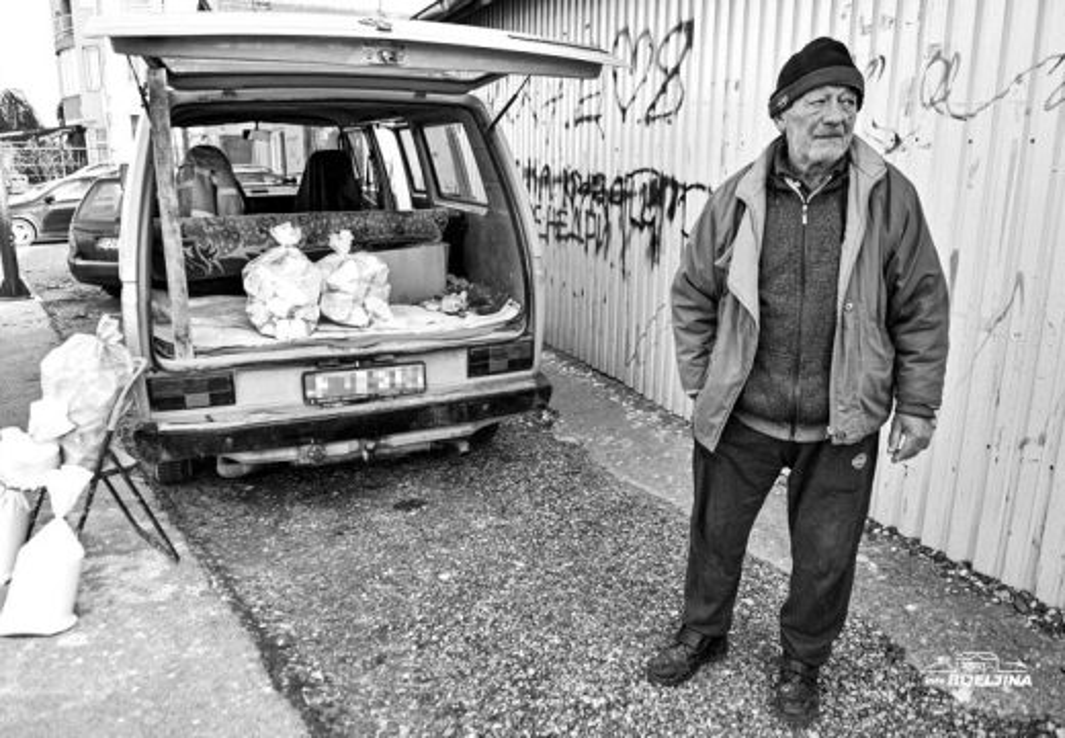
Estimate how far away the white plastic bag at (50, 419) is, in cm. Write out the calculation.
Edge pixels: (27, 424), (74, 424)
Real size ~ 19.4 cm
Size in the image = 74 - 27 = 47 px
Focal length ~ 830 px
Distance = focal length * real size / size in the image = 830 * 19.4 / 47 = 342.6 cm
